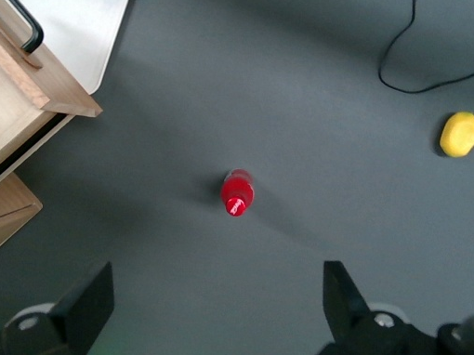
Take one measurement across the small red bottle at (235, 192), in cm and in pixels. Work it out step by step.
Real size ≈ 5.3 cm
Endpoints: (220, 192), (254, 192)
Size in the image = 254 − 220 = 34 px
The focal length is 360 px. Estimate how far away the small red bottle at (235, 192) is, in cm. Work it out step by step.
Distance from the camera = focal length × real size / size in the image = 360 × 5.3 / 34 = 56.1 cm
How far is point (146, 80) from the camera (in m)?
0.659
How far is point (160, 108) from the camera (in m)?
0.663
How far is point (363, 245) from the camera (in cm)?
67.7
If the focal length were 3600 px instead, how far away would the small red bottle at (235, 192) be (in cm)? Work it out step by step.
Distance from the camera = focal length × real size / size in the image = 3600 × 5.3 / 34 = 561.2 cm
